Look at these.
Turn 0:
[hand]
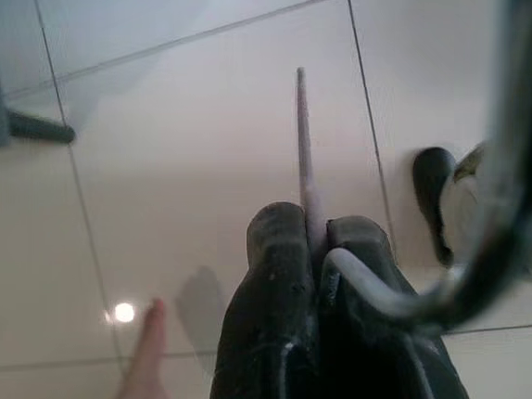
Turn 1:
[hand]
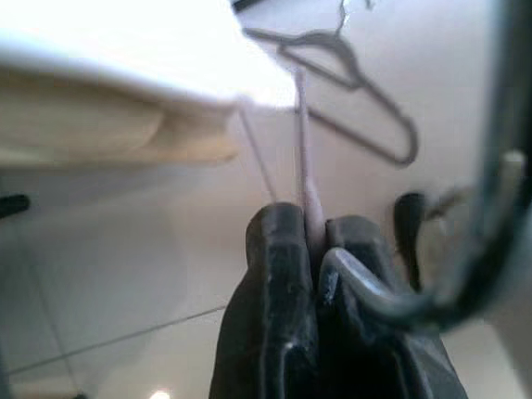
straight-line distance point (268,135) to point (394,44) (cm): 24.2
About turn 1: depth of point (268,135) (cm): 63.4
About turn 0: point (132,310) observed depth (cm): 78.4
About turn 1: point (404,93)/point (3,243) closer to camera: point (404,93)
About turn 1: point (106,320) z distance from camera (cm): 83.0
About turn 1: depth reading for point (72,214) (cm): 84.4
